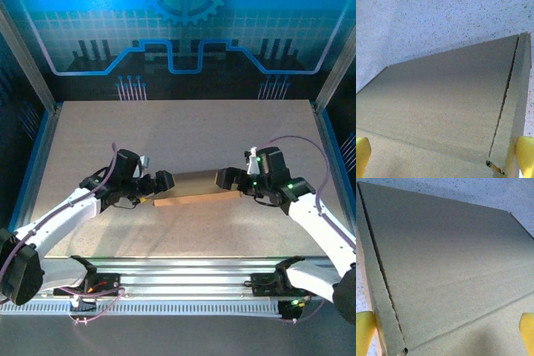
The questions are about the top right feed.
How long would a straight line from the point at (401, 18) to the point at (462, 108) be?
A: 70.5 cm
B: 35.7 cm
B
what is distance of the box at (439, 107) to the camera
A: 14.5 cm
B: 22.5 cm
A
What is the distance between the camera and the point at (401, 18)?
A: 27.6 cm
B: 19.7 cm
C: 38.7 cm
C
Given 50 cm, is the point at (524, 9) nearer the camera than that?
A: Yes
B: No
A
